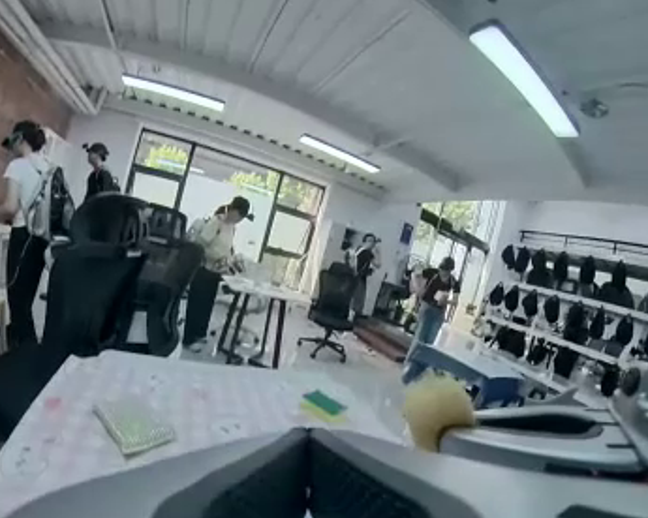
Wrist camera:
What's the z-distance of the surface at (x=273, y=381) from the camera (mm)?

627 mm

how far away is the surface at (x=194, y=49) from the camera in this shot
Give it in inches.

93.7 in

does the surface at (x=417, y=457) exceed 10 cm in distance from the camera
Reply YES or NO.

NO

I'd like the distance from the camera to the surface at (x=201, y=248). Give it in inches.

49.7 in

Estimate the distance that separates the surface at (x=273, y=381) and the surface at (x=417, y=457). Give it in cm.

62.0 cm

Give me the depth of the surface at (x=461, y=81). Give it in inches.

83.3 in

